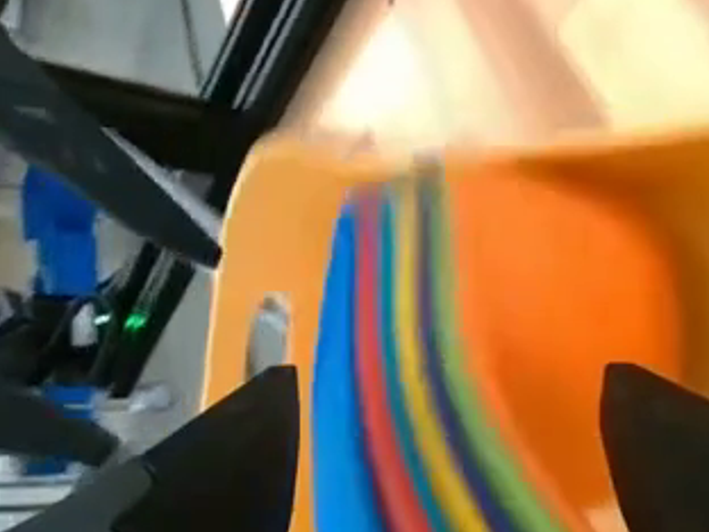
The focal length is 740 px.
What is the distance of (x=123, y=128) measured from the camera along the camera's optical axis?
393mm

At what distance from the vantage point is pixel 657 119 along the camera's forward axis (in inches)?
7.46

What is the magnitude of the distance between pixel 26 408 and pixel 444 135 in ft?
0.607

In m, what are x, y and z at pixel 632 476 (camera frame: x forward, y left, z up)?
(0.093, -0.036, -0.027)

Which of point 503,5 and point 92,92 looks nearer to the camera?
point 503,5

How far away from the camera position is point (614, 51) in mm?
204

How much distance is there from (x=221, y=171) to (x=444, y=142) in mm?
192

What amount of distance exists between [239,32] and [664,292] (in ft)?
0.979

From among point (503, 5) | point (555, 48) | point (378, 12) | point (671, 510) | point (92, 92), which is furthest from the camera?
point (92, 92)

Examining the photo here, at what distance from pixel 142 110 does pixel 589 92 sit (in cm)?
25.9

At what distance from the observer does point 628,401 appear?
0.309ft

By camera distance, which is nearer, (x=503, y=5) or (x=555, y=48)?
(x=555, y=48)

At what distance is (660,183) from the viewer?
0.558 feet

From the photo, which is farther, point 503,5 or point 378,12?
point 378,12

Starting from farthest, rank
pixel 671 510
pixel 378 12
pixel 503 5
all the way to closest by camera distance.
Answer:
1. pixel 378 12
2. pixel 503 5
3. pixel 671 510

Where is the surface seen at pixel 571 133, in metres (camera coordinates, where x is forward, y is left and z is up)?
(0.215, -0.064, 0.039)

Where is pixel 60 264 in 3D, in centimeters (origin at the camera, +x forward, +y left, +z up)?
(315.7, 124.7, 0.4)

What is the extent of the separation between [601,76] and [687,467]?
15.2cm

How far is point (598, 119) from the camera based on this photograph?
206 mm

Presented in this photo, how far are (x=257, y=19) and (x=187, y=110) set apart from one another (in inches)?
2.45

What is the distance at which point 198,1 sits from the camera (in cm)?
298.1

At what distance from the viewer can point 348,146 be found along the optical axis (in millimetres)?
327

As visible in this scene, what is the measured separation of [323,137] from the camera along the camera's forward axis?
34.9 cm
